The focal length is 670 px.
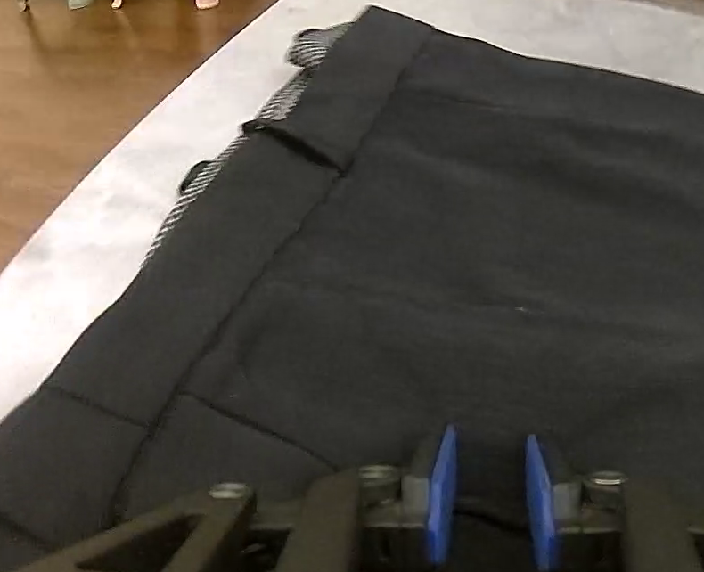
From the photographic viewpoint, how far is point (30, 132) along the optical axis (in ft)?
4.002

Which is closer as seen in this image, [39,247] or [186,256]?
[186,256]

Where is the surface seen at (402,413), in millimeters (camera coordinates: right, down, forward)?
(12, 31, 162)

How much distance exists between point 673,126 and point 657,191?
0.044 meters

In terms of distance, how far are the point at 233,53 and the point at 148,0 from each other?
1.594 m

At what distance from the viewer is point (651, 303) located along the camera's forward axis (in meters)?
0.180

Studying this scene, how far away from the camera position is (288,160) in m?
0.230

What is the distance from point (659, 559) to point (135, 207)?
239 mm

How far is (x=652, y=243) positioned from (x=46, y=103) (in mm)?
1397

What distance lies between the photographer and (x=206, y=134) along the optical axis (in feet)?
0.984

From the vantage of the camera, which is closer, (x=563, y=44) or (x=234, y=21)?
(x=563, y=44)

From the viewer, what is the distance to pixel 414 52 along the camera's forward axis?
0.282 m

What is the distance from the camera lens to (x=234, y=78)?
1.116ft

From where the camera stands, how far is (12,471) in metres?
0.149

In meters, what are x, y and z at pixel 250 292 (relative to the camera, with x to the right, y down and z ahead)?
(-0.029, 0.002, 0.188)

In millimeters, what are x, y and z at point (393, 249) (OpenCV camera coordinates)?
(12, -11, 199)

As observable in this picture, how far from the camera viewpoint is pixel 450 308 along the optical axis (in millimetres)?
181

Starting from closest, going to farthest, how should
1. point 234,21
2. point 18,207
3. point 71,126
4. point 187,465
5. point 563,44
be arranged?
point 187,465
point 563,44
point 18,207
point 71,126
point 234,21

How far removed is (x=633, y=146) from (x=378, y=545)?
7.52 inches

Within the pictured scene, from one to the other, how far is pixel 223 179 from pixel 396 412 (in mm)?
105

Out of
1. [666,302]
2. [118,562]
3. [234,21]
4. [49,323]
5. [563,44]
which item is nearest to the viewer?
[118,562]

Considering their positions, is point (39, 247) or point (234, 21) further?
point (234, 21)

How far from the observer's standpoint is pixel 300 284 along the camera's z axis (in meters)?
0.189
